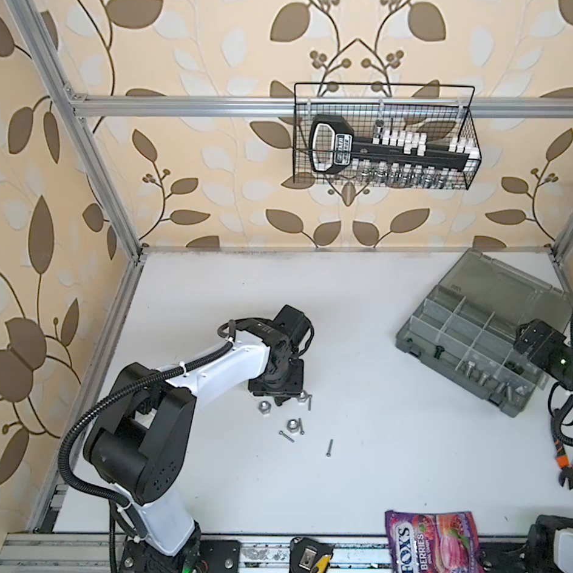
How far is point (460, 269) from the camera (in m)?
1.177
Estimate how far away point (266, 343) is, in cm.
64.4
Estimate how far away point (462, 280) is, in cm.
116.4
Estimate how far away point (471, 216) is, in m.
1.181
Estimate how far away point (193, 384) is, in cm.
51.0
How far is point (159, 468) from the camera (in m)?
0.465
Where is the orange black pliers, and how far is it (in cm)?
(569, 471), 84.4 cm
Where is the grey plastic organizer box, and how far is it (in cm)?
(476, 314), 106.5 cm
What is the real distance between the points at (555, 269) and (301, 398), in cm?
76.4
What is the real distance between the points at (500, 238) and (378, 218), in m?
0.351
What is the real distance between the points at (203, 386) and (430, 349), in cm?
63.4
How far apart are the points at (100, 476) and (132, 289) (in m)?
0.746
